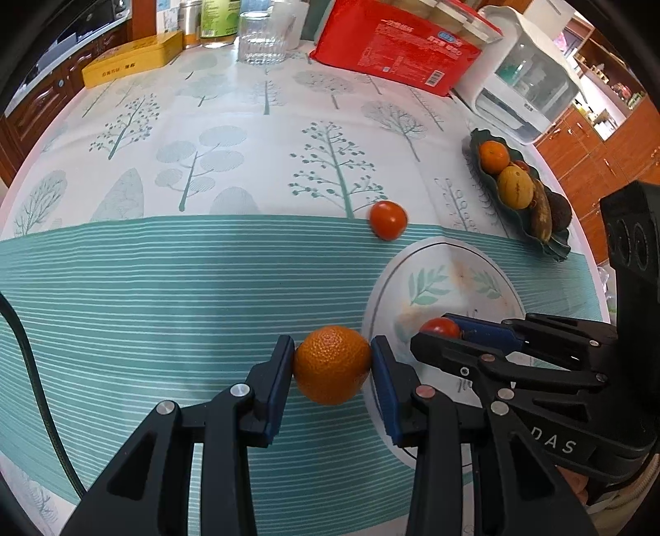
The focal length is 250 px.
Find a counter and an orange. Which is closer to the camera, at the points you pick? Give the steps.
Counter: pixel (165, 288), depth ≈ 13.5 cm
Orange: pixel (332, 365), depth ≈ 10.2 cm
Comparison: 10.2 < 13.5
Closer to the camera: orange
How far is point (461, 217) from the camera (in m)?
0.23
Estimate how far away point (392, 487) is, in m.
0.12
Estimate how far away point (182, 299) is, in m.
0.14
